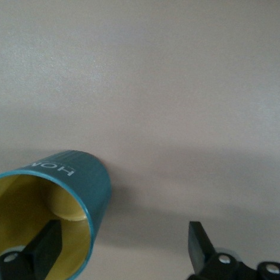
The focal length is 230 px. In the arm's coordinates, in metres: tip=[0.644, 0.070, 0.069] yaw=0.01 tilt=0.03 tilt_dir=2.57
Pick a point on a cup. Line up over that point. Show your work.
Cup: at (40, 213)
Going straight down, the gripper lands at: (132, 195)
Gap right in the picture ≈ -0.089 m
Gap up in the picture ≈ -0.013 m
Picture right, in the arm's axes = (cos(yaw), sin(yaw)) = (cos(0.01), sin(0.01)) = (1.000, 0.010)
Picture up, in the arm's axes = (-sin(yaw), cos(yaw)) = (-0.010, 1.000)
Move = gap right × picture right + gap up × picture up = -0.089 × (1.000, 0.010) + (-0.013) × (-0.010, 1.000) = (-0.089, -0.014) m
Goal = tip + move = (0.644, 0.070) + (-0.089, -0.014) = (0.555, 0.056) m
Distance to move = √((-0.089)² + (-0.014)²) = 0.090 m
Lined up to begin with (within 0.02 m)? 0.090 ≥ 0.02, so no
